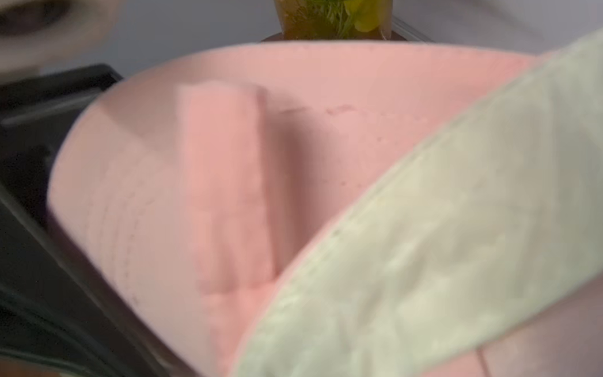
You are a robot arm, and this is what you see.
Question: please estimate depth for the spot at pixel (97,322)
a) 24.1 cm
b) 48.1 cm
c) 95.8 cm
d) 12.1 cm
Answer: d

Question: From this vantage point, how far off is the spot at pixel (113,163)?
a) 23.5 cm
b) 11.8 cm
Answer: b

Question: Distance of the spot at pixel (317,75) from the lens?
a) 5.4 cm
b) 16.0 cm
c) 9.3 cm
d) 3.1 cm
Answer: c

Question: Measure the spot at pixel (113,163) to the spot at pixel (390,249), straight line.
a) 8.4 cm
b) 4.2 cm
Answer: a

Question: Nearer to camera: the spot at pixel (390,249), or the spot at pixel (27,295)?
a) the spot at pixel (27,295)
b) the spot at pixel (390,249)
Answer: b

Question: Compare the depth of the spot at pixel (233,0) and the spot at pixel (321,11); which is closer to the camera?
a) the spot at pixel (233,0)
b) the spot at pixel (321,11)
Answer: b

